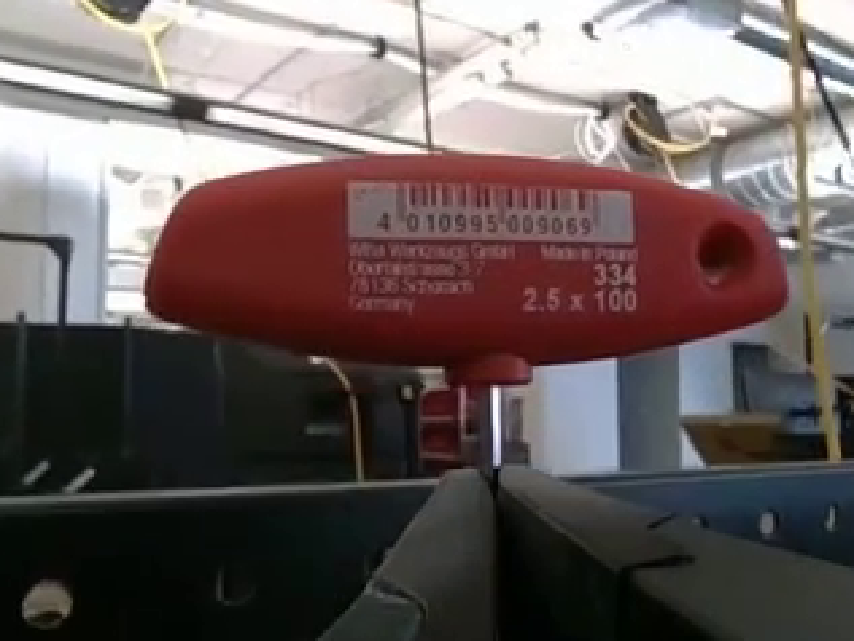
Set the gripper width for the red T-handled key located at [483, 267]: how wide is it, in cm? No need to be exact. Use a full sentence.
The breadth of the red T-handled key located at [483, 267] is about 3 centimetres.
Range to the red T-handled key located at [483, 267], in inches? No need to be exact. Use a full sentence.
Seen from the camera, the red T-handled key located at [483, 267] lies at a depth of 4 inches.
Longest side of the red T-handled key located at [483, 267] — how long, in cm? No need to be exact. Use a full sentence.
The maximum extent of the red T-handled key located at [483, 267] is roughly 8 centimetres.
